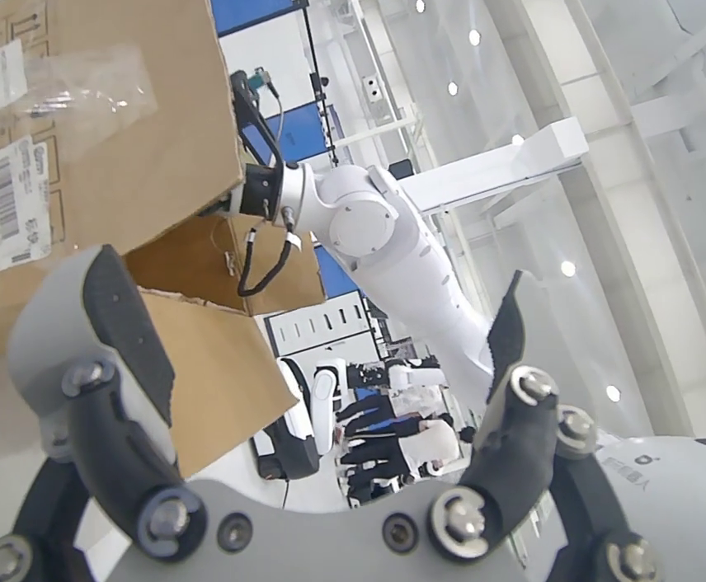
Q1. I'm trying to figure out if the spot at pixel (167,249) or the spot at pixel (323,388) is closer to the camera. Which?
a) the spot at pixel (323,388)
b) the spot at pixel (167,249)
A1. b

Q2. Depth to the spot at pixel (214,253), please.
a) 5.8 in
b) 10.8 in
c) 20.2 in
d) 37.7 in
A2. c

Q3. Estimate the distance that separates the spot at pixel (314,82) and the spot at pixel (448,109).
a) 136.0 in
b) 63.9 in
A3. a

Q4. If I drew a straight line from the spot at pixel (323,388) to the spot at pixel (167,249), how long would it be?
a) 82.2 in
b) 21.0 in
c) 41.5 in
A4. a

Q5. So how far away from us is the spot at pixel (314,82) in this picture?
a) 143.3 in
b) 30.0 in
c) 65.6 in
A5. a

